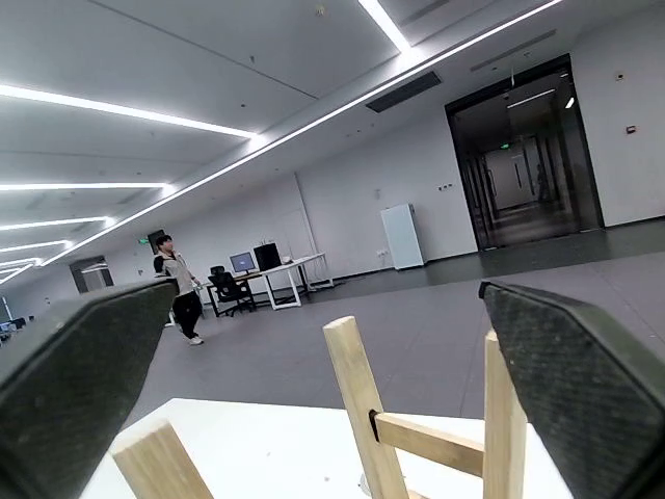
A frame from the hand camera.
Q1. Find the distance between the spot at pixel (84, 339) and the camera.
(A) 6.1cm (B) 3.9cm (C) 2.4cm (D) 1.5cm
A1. A

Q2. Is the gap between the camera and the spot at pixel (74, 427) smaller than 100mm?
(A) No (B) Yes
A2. B

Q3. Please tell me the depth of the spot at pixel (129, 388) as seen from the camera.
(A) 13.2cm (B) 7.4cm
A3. B

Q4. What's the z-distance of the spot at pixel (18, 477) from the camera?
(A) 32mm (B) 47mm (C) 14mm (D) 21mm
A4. B

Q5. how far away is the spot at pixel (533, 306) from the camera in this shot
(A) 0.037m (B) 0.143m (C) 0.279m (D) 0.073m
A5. D

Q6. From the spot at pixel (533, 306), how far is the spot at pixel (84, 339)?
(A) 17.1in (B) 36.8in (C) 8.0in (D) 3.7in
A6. D

